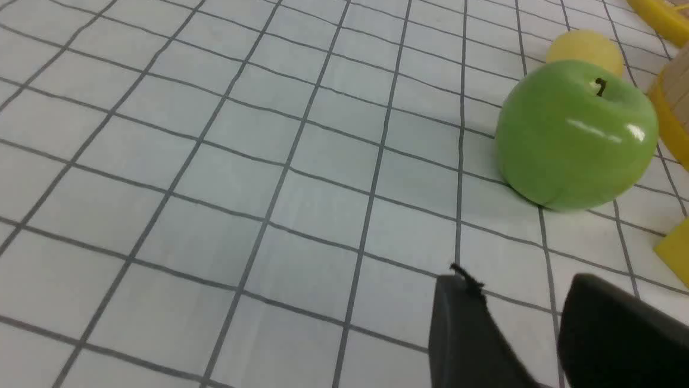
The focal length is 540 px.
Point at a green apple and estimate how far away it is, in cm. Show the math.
Location: (575, 134)
Edge pixels: (536, 202), (610, 73)
Span in the image = √((610 − 536)² + (202 − 73)²) = 149 px
Actual span ≈ 7.7 cm
Depth = focal length × actual span / span in the image = 540 × 7.7 / 149 = 27.9 cm
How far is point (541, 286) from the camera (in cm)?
27.1
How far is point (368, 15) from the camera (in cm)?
41.9
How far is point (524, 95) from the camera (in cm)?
28.6
